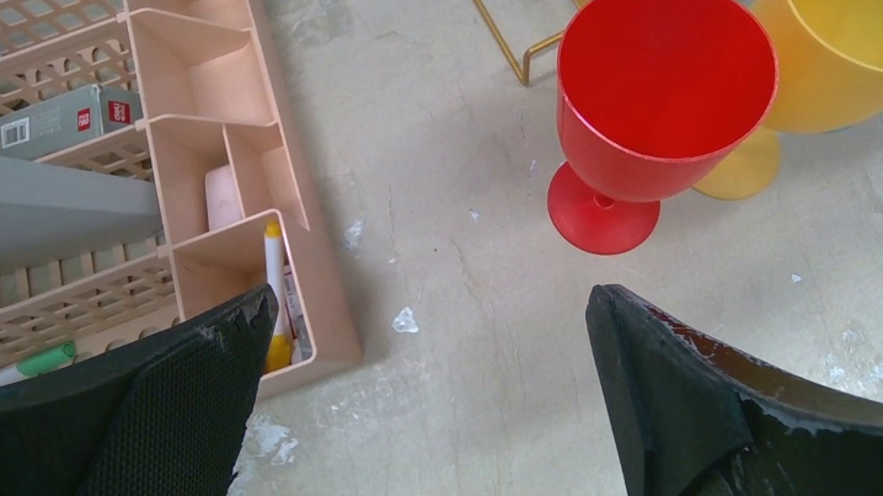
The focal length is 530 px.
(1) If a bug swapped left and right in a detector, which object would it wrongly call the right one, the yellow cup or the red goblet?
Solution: the red goblet
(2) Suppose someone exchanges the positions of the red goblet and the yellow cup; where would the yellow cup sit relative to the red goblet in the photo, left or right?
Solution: left
